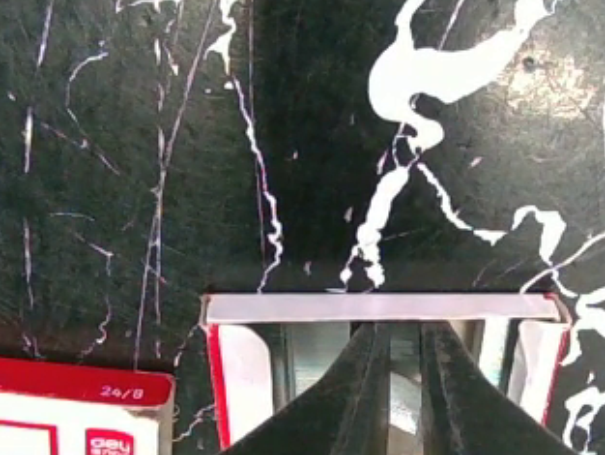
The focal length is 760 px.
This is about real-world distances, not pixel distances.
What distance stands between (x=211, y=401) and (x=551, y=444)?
96mm

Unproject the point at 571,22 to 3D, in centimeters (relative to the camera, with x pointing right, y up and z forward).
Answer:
(4.3, 3.3, 11.7)

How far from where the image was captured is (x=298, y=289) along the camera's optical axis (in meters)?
0.15

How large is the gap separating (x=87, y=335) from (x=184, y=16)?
2.74 inches

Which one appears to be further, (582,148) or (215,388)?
(215,388)

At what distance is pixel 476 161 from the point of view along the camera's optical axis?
5.18 inches

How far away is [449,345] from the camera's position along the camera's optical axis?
12.9 centimetres

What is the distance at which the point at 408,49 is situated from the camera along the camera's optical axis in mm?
122

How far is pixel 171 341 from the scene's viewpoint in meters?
0.16

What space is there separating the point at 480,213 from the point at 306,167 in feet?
0.11

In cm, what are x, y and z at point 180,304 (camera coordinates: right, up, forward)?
(-2.3, -1.5, 15.3)

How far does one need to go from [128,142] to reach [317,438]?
6.7 centimetres

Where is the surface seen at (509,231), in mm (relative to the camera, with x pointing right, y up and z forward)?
(39, -1, 139)

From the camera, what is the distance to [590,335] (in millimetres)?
151

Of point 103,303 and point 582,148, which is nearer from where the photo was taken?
point 582,148

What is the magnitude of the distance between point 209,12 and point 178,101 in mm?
16

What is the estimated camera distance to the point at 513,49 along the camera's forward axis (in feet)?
0.39

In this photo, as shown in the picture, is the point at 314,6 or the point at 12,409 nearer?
the point at 314,6

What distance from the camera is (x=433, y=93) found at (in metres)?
0.12

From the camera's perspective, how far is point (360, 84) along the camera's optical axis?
0.412 ft

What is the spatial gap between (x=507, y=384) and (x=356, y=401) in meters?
0.06
